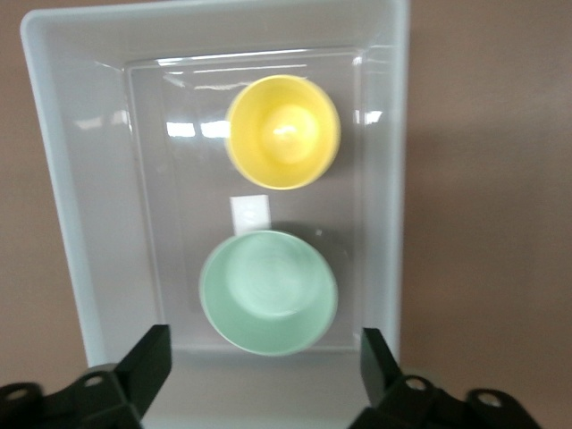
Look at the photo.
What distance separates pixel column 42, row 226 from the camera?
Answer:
0.359 meters
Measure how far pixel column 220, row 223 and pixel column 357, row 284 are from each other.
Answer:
0.150 meters
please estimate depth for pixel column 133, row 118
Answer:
0.327 meters
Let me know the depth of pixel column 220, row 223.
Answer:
0.345 meters
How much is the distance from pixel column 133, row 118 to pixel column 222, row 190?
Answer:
0.107 meters
